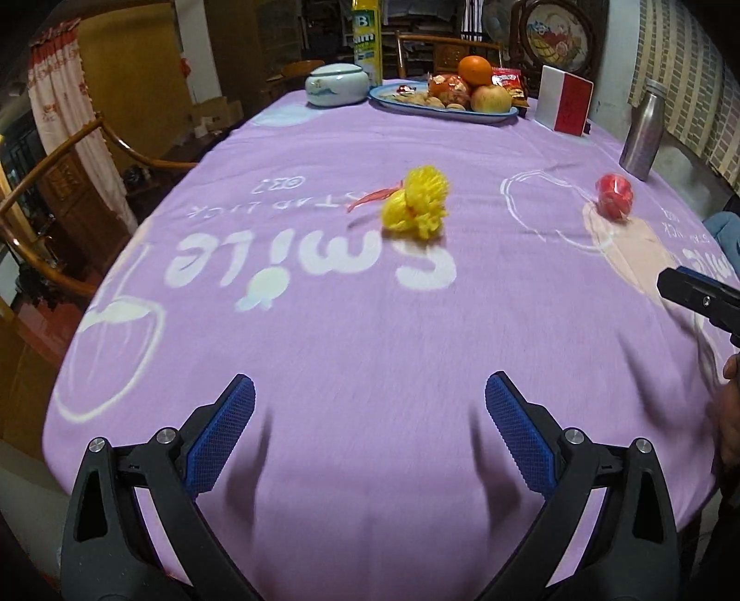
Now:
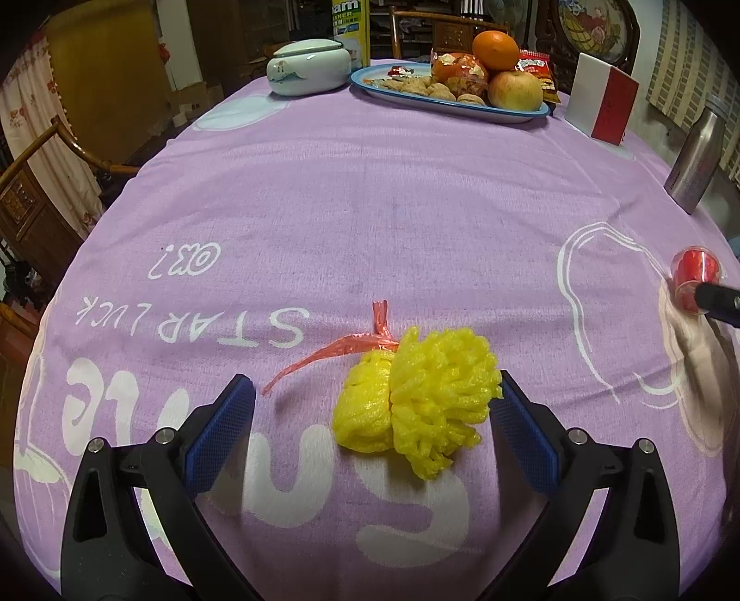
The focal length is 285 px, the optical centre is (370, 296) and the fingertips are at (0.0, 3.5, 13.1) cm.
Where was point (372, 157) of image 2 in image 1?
[391, 140]
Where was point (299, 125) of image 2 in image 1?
[338, 124]
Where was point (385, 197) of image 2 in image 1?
[402, 158]
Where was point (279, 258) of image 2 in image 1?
[344, 179]
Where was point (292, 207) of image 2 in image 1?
[346, 161]
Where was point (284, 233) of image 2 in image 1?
[344, 171]
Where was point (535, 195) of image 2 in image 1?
[493, 157]
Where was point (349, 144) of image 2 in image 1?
[375, 134]
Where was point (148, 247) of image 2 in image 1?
[247, 180]
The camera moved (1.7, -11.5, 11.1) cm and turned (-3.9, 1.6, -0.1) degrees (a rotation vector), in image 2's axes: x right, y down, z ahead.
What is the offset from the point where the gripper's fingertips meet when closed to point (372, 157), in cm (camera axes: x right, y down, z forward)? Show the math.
Same point in image 1: (391, 140)
Lens distortion: too large to triangulate
Depth ≈ 21.1 cm
Right of the camera ≈ 0.1 cm
Down from the camera ≈ -11.2 cm
Offset = (right, down, depth) − fingertips = (0.1, -11.2, 21.1) − (0.0, 3.5, 13.1) = (0.1, -14.7, 8.0) cm
Between the fingers? no
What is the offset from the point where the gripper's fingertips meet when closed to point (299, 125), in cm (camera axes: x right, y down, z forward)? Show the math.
Same point in image 1: (338, 124)
Lens distortion: too large to triangulate
Depth ≈ 26.3 cm
Right of the camera ≈ -7.8 cm
Down from the camera ≈ -18.6 cm
Offset = (right, down, depth) − fingertips = (-7.8, -18.6, 26.3) − (0.0, 3.5, 13.1) = (-7.8, -22.1, 13.2) cm
Between the fingers? no
